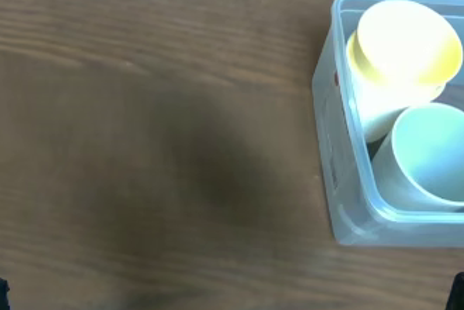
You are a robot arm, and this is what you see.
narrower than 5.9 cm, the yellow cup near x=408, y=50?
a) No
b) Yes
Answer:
a
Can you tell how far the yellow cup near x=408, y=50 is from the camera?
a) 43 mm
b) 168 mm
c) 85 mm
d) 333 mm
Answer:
d
